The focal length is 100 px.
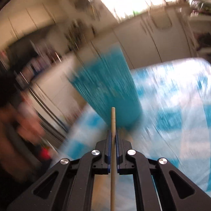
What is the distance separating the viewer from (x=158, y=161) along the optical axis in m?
0.063

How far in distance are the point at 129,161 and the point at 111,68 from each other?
0.132 m

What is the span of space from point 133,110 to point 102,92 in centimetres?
7.7

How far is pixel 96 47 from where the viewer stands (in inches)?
45.71

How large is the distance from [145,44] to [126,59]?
0.330 metres

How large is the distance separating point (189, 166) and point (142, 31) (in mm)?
1106

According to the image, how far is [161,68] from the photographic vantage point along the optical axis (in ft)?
1.065

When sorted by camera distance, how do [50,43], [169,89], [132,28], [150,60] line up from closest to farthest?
1. [169,89]
2. [132,28]
3. [150,60]
4. [50,43]

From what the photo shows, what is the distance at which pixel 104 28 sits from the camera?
4.373 feet

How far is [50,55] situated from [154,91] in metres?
1.727

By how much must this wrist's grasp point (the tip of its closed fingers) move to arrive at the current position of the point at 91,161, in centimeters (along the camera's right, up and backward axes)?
(-2.3, -0.2, 5.8)

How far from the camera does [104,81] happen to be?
0.529ft

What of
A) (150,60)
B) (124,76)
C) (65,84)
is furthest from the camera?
(65,84)

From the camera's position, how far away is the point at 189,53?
63.2 cm

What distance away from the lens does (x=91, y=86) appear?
6.59 inches

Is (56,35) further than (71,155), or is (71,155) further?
(56,35)

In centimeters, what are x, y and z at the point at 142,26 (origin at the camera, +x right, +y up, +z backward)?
(34.0, 79.6, -71.6)

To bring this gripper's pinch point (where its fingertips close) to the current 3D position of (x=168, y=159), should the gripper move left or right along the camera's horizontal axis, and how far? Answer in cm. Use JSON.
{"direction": "right", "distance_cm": 8.6}

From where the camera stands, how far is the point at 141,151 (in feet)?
0.518

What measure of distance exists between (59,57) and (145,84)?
1.597 meters

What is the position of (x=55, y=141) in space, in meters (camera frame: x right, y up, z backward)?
(-0.388, -0.264, -0.661)

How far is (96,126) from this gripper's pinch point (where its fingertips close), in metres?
0.163

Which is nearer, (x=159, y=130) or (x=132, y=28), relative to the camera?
(x=159, y=130)

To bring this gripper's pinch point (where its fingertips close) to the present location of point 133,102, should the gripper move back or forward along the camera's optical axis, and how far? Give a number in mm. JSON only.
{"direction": "forward", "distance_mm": 64}

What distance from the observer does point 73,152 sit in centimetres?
25.1

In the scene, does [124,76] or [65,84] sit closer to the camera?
[124,76]

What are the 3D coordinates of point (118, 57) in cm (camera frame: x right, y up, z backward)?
(1.9, 7.8, -14.7)
